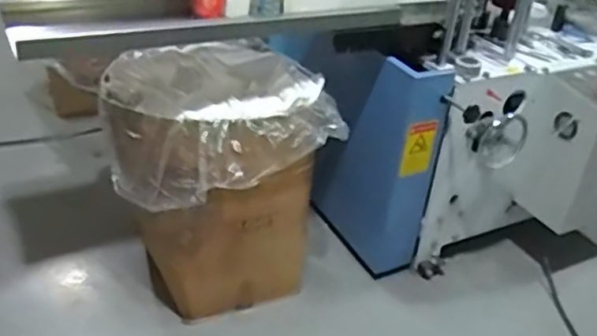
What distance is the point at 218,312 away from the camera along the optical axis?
6.482 ft

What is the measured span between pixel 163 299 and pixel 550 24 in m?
1.673

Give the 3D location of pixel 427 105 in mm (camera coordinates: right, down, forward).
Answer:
(369, -180, 1770)

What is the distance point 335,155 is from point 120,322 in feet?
2.769

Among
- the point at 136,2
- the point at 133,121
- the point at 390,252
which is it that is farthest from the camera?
the point at 390,252

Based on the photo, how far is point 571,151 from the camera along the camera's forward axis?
1.915 metres

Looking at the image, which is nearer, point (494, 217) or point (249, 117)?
point (249, 117)

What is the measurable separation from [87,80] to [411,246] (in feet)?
5.379

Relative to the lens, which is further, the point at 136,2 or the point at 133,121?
the point at 136,2

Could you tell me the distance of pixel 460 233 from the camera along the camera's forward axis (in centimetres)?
209.4

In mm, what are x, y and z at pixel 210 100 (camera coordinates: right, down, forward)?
(-247, -190, 1752)

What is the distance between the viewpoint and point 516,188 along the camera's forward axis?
7.087 ft

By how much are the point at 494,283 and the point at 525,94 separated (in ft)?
2.128

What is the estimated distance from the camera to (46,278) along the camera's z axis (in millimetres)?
2011

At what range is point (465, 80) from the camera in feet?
5.842

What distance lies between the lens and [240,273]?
75.42 inches

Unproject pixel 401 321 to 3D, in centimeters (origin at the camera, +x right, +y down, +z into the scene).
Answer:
(29.5, 44.2, 178.2)

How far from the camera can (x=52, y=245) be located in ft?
7.021

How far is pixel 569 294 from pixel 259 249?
1403 mm

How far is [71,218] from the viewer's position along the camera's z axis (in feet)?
7.302

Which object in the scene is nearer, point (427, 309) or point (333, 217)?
point (427, 309)

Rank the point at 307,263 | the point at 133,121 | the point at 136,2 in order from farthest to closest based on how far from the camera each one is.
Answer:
the point at 307,263 → the point at 136,2 → the point at 133,121

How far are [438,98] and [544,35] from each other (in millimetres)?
676
